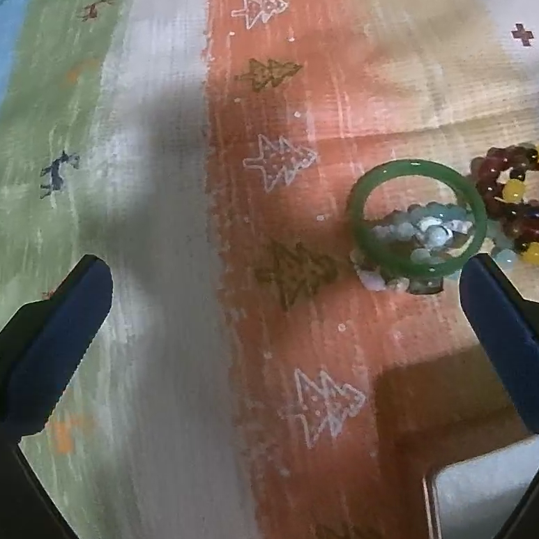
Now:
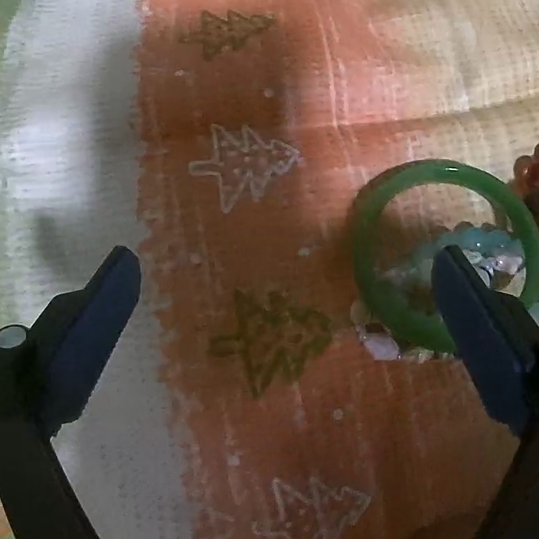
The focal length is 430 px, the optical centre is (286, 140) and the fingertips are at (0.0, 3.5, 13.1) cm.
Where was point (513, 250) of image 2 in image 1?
[466, 218]
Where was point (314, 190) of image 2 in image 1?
[327, 178]
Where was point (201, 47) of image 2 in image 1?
[251, 83]
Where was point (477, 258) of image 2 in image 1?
[438, 222]
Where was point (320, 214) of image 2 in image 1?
[330, 193]
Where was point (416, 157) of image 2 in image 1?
[397, 157]
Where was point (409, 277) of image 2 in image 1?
[391, 233]
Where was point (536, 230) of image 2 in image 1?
[482, 204]
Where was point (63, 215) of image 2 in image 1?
[150, 193]
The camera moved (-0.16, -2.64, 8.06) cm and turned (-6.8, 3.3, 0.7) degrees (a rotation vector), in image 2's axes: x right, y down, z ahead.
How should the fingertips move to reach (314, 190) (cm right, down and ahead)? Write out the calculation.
Match in image 1: (327, 178)
Lens distortion: small
Corrected for the turn = (327, 178) rotated by (6.8, -3.3, -0.7) degrees = (302, 126)
Parallax in y = 126 - 190 = -64 px
Pixels from centre = 126 - 140 = -14 px
Depth = (focal length * move down - pixels from centre * move ahead) / parallax = (430 * (-2.64) - (-14) * 8.06) / (-64) = (-1135.2 - (-112.84)) / (-64) = -1022.36 / (-64) = 16.0 cm
Right of the camera = (x - centre x) * depth / focal length = (314 - 286) * 16.0 / 430 = 1.0 cm
Down from the camera = (y - centre y) * depth / focal length = (190 - 140) * 16.0 / 430 = 1.9 cm
Offset = (right, down, depth) - fingertips = (1.0, 1.9, 16.0) - (0.0, 3.5, 13.1) = (1.0, -1.6, 2.9) cm
Is that point where the fingertips would close? no
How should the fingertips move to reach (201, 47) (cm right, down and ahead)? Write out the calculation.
Match in image 1: (251, 83)
Lens distortion: small
Corrected for the turn = (251, 83) rotated by (6.8, -3.3, -0.7) degrees = (224, 30)
Parallax in x = 224 - 201 = 23 px
Pixels from centre = 224 - 286 = -62 px
Depth = (focal length * move right - pixels from centre * move ahead) / parallax = (430 * (-0.16) - (-62) * 8.06) / 23 = (-68.8 - (-499.72)) / 23 = 430.92 / 23 = 18.7 cm
Right of the camera: about -3.8 cm
Down from the camera: about -4.2 cm
Offset = (right, down, depth) - fingertips = (-3.8, -4.2, 18.7) - (0.0, 3.5, 13.1) = (-3.8, -7.7, 5.6) cm
Is that point where the fingertips would close? no
